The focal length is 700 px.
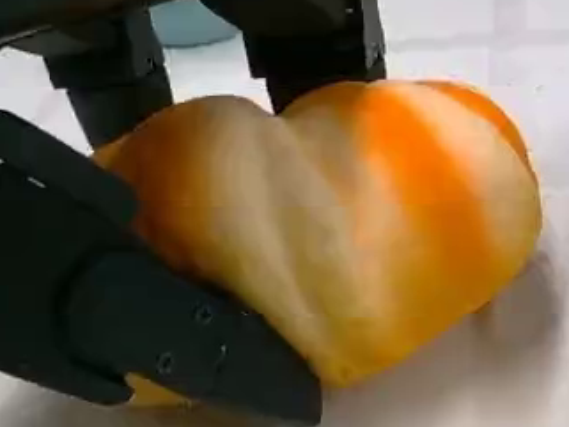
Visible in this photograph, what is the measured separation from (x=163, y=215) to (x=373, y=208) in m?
0.037

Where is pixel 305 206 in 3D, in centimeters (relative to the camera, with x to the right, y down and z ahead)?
(0.4, -0.1, 12.1)

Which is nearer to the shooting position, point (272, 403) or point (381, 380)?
point (272, 403)

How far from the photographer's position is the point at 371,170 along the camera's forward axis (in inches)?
5.00

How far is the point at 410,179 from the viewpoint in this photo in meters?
0.128

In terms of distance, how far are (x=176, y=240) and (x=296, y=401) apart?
0.035 meters

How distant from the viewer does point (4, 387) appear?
0.539 ft

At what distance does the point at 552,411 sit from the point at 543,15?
0.185 metres

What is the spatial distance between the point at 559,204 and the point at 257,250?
0.322 ft

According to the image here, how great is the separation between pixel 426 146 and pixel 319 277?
0.107 ft

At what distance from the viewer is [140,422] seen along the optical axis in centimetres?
14.9

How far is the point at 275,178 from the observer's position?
0.119 meters

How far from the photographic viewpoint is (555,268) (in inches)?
6.39

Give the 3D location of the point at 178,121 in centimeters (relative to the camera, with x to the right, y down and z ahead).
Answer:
(-1.8, -1.6, 11.9)

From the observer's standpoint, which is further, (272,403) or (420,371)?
(420,371)

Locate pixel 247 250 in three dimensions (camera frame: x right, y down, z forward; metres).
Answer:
(-0.006, 0.006, 0.114)

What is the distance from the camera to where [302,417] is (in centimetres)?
12.4

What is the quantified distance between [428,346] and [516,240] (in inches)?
1.24

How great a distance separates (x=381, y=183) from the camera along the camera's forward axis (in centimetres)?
12.7

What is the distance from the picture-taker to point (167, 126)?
119 mm
